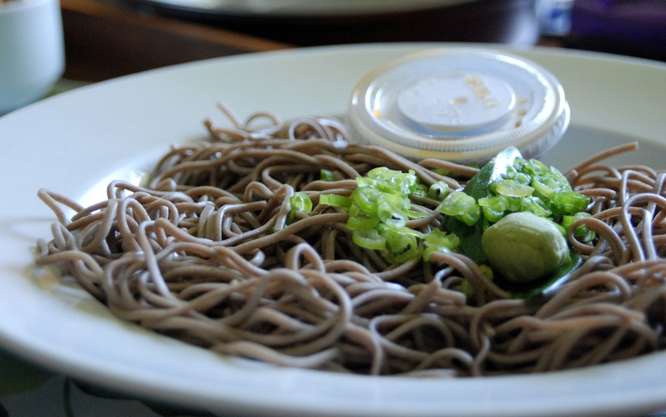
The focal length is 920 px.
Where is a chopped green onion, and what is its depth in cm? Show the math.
Pixel: (511, 188)
Endpoints: (491, 185), (533, 191)
Size in the image = √((533 - 491)² + (191 - 185)²) = 42 px
Actual size ≈ 1.1 cm
Distance = focal length · actual size / size in the image = 920 · 1.1 / 42 = 24.1 cm
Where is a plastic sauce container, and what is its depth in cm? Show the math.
Pixel: (459, 105)
Endpoints: (348, 108), (568, 107)
Size in the image = √((568 - 348)² + (108 - 107)²) = 220 px
Actual size ≈ 7.0 cm
Distance = focal length · actual size / size in the image = 920 · 7.0 / 220 = 29.3 cm
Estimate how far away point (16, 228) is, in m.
0.25
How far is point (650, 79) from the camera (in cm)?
32.8
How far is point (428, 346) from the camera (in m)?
0.22
